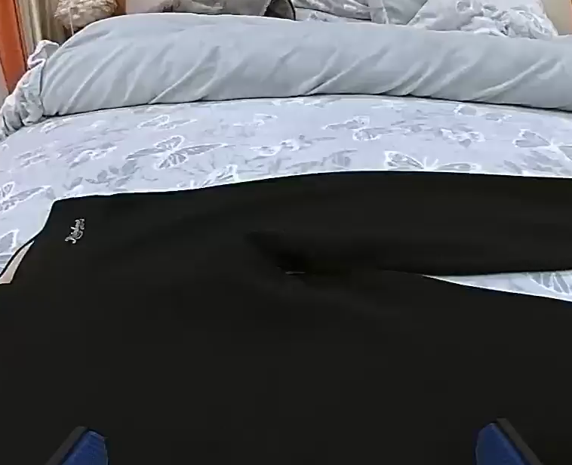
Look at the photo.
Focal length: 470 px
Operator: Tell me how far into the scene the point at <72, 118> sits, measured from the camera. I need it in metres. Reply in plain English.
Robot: It's roughly 1.008 m from the lens.
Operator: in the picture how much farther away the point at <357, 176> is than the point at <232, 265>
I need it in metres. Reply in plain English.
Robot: Roughly 0.151 m farther from the camera.
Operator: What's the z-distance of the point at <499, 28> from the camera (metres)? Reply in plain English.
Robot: 1.200 m, roughly.
